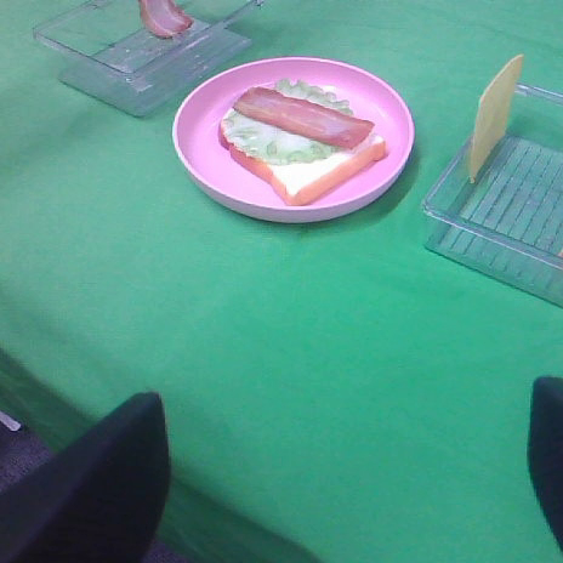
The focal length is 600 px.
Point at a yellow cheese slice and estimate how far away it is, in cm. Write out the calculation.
Location: (498, 96)
Endpoints: (475, 179), (506, 63)
Span in pixels = √((506 − 475)² + (179 − 63)²) = 120 px
Physical span ≈ 9.6 cm
Distance from the camera = focal length × physical span ÷ span in pixels = 600 × 9.6 ÷ 120 = 48.0 cm
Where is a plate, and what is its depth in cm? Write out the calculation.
Location: (227, 182)
Endpoints: (174, 139), (413, 139)
Span in pixels = 413 − 174 = 239 px
Physical span ≈ 20.0 cm
Distance from the camera = focal length × physical span ÷ span in pixels = 600 × 20.0 ÷ 239 = 50.2 cm
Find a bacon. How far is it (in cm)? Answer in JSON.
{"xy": [306, 118], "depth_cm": 51.9}
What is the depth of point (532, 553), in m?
0.330
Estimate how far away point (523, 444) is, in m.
0.370
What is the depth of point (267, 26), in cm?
68.0
